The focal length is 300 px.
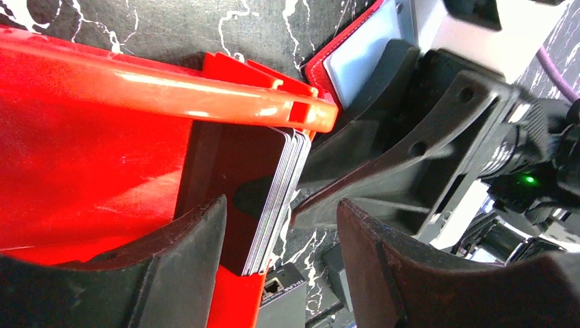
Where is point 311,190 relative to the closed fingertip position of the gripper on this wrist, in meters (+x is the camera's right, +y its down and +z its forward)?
(0.024, 0.002, 0.090)

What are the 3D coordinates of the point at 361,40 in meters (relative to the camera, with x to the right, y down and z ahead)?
(0.048, -0.078, 0.182)

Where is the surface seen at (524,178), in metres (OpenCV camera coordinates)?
(0.181, 0.008, 0.220)

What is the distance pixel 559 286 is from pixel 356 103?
173mm

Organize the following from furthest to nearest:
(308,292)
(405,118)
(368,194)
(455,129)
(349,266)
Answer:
(308,292)
(405,118)
(368,194)
(455,129)
(349,266)

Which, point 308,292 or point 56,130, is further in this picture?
point 308,292

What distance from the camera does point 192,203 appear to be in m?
0.16

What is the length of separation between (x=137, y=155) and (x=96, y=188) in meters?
0.03

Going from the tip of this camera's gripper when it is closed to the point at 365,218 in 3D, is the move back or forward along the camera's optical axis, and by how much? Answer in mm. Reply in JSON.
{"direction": "back", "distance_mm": 39}

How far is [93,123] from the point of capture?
13.0 cm

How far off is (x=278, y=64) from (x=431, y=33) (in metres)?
0.12

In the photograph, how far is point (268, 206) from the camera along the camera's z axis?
0.444 ft

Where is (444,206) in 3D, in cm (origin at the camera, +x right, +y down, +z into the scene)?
(9.7, 2.4, 17.9)

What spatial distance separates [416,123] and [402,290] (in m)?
0.14

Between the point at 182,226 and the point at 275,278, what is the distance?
0.18 meters

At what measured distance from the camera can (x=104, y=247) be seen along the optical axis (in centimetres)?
15.5

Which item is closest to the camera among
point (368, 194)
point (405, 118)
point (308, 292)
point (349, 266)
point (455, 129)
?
point (349, 266)

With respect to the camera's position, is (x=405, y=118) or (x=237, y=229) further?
(x=405, y=118)

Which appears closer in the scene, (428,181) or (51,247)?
(51,247)

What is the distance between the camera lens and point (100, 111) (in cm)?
12.9

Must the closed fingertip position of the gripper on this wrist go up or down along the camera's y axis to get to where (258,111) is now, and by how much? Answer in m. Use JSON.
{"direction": "up", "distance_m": 0.037}

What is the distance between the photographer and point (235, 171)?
13.9cm

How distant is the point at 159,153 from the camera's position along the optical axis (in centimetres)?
15.3

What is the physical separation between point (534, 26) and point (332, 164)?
125 mm

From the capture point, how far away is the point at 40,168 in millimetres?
126

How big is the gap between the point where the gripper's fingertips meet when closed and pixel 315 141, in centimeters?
5.9

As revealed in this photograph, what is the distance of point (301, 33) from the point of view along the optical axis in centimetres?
16.8
